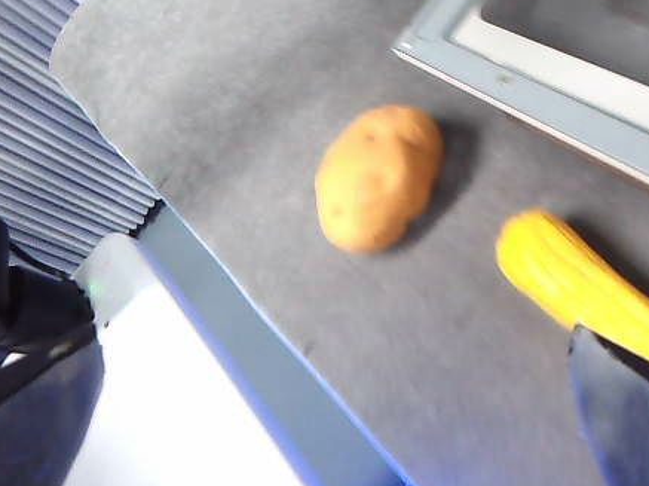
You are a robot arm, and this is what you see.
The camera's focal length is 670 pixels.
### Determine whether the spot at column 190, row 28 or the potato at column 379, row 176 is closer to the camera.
The potato at column 379, row 176.

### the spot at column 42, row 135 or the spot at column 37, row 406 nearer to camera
The spot at column 37, row 406.

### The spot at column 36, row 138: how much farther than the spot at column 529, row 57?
Approx. 116.9 centimeters.

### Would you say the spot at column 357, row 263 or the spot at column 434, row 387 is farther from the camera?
The spot at column 357, row 263.

